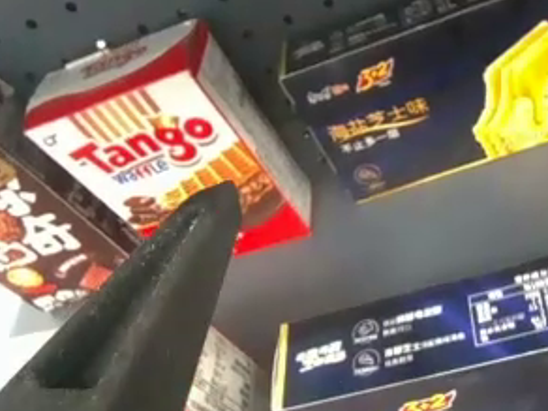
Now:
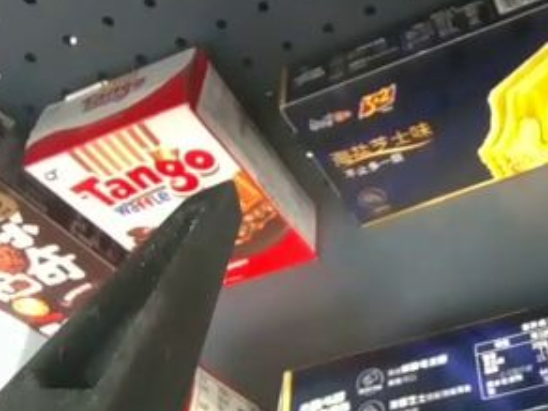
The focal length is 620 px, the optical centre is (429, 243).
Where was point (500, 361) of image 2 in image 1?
[493, 310]
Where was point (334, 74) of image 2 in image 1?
[334, 47]
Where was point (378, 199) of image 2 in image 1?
[373, 176]
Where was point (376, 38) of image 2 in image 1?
[375, 13]
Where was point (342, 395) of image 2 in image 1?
[338, 344]
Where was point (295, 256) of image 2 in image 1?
[290, 231]
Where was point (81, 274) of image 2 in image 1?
[76, 245]
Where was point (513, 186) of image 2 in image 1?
[506, 166]
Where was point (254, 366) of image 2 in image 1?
[247, 338]
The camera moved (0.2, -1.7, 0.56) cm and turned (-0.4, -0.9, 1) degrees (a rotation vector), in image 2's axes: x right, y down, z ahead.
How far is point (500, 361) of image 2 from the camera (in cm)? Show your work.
Same point in image 1: (493, 310)
Lens distortion: small
Corrected for the turn = (493, 310) rotated by (0.4, 0.9, -1) degrees = (504, 305)
Disparity in y = 305 − 361 = -56 px
Pixels from centre = 305 − 243 = 62 px
Depth = (focal length × move down − pixels from centre × move ahead) / disparity = (620 × (-1.7) − 62 × 0.56) / (-56) = (-1054 − 34.72) / (-56) = -1088.72 / (-56) = 19.4 cm
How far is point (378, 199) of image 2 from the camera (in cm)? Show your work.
Same point in image 1: (373, 176)
Lens distortion: small
Corrected for the turn = (373, 176) rotated by (0.4, 0.9, -1) degrees = (382, 173)
Disparity in y = 173 − 199 = -26 px
Pixels from centre = 173 − 243 = -70 px
Depth = (focal length × move down − pixels from centre × move ahead) / disparity = (620 × (-1.7) − (-70) × 0.56) / (-26) = (-1054 − (-39.2)) / (-26) = -1014.8 / (-26) = 39.0 cm
